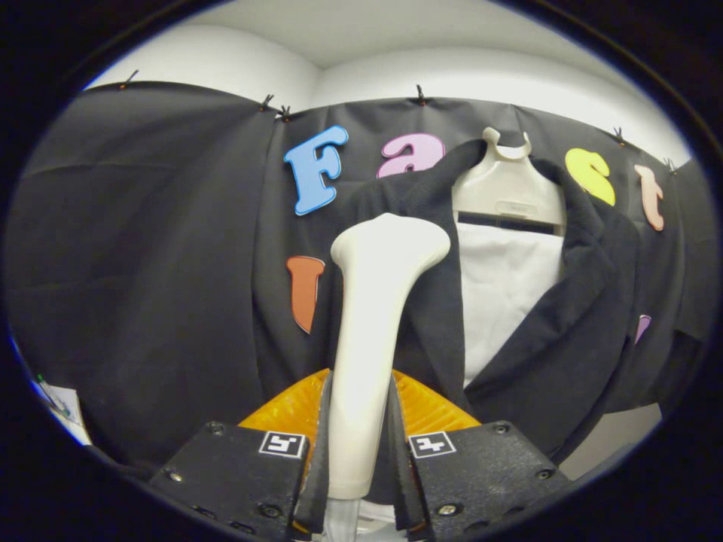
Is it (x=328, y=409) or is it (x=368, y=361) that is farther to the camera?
(x=368, y=361)

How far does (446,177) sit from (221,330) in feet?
2.740

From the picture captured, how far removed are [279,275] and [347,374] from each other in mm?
737

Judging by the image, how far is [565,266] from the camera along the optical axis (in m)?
0.164

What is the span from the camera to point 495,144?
0.713 feet

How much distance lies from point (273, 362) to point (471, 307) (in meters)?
0.825

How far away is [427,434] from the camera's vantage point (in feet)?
0.208

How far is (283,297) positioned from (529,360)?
747mm

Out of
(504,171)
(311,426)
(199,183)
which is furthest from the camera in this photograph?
(199,183)

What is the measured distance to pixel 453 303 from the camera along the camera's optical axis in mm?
209

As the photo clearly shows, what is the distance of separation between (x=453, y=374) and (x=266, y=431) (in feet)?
0.607

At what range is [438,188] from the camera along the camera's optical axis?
0.229 metres

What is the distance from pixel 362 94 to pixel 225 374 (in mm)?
1429

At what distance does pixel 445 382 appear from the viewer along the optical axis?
0.641 ft

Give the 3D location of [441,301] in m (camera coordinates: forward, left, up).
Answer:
(0.209, -0.072, -0.031)

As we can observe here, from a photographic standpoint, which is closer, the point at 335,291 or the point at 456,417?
the point at 456,417

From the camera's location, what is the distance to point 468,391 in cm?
20.5

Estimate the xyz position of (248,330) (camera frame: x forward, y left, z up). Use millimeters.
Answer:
(819, 425, -253)

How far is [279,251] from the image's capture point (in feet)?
2.667

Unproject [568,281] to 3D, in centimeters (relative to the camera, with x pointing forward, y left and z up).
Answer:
(15.4, -18.1, -0.9)

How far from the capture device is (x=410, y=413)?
0.087 meters

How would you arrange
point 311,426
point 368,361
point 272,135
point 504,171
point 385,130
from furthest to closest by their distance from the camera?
1. point 272,135
2. point 385,130
3. point 504,171
4. point 368,361
5. point 311,426

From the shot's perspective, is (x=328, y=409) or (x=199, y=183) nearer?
(x=328, y=409)
